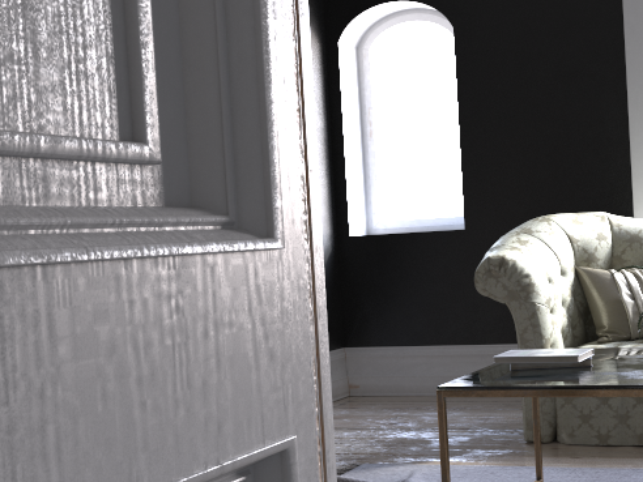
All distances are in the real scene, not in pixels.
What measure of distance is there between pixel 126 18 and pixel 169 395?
0.28 metres

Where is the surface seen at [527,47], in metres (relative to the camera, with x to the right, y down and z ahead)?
(1.30, -1.22, 7.28)

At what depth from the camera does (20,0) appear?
76 centimetres

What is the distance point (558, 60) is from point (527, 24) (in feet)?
1.03

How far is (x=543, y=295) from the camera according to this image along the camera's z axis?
565cm

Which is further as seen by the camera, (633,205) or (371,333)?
(371,333)

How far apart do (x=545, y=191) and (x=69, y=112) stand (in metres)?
6.64

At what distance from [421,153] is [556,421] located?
2839 millimetres

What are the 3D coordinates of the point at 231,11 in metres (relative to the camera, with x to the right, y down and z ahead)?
(-0.07, -0.18, 0.94)

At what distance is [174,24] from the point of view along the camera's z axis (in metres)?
0.92

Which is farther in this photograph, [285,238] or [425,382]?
[425,382]

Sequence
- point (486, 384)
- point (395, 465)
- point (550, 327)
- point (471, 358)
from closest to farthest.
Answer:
point (486, 384) → point (395, 465) → point (550, 327) → point (471, 358)

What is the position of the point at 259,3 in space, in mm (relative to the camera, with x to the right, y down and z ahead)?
(-49, -191, 947)

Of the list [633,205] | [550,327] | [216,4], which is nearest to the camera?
[216,4]

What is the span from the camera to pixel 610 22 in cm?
704

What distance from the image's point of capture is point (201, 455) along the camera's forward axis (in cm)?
84

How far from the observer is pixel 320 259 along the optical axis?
3.41 ft

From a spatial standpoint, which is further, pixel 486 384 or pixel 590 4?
pixel 590 4

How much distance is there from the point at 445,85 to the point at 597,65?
1187mm

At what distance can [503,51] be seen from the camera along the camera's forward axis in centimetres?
735

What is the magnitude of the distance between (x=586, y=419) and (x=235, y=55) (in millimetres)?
4841

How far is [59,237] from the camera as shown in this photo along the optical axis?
735mm

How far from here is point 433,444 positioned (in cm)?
579
